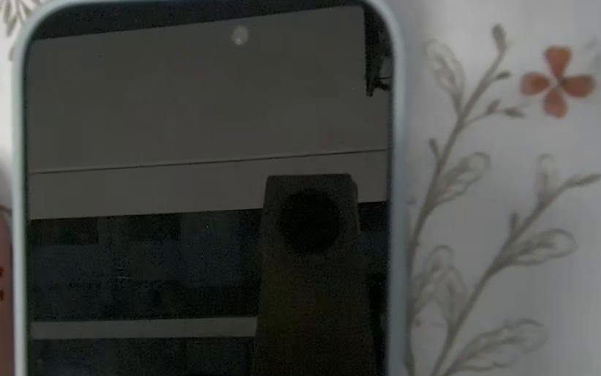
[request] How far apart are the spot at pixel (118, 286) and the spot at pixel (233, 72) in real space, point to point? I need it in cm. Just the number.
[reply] 4.5
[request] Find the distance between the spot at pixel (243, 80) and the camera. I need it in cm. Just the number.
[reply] 9.7
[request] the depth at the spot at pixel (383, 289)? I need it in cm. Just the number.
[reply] 9.2
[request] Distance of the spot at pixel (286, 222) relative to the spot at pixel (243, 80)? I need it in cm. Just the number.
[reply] 2.7
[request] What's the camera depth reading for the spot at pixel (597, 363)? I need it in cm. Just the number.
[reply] 9.8
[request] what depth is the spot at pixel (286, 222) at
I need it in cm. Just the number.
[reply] 9.4
